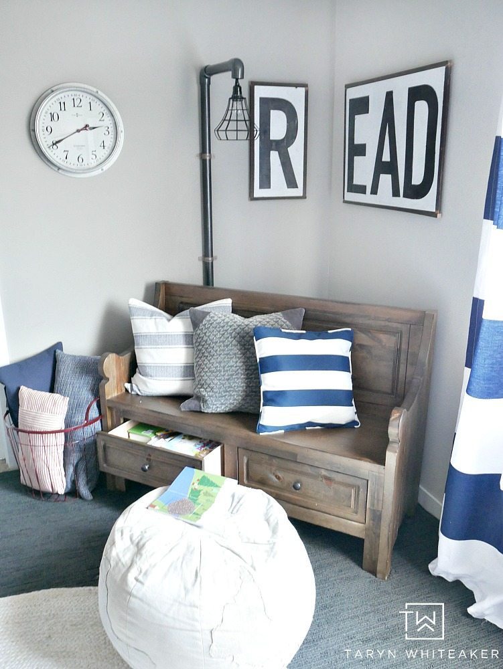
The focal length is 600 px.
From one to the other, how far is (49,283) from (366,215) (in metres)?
1.48

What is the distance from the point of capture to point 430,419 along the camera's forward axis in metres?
2.47

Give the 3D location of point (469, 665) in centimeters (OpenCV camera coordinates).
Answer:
(64, 97, 176)

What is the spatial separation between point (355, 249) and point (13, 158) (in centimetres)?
157

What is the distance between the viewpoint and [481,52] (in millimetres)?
2021

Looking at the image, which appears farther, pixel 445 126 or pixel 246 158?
pixel 246 158

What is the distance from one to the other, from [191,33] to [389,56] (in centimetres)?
89

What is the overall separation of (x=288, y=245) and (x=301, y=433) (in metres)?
1.15

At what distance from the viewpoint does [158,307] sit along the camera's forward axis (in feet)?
9.31

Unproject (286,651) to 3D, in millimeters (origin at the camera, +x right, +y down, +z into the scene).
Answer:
(92, 827, 1559)

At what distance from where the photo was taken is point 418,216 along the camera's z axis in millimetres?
2422

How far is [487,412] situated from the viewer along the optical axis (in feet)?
6.20

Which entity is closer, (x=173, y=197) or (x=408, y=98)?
(x=408, y=98)

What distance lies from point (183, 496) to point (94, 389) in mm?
934

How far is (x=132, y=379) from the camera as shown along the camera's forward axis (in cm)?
262

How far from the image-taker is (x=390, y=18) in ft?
8.05

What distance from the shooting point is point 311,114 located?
290 centimetres

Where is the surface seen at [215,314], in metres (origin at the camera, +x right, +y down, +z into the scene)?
(-0.15, -0.08, 2.46)

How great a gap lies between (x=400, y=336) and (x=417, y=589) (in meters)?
0.92

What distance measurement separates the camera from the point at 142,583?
1.57 metres
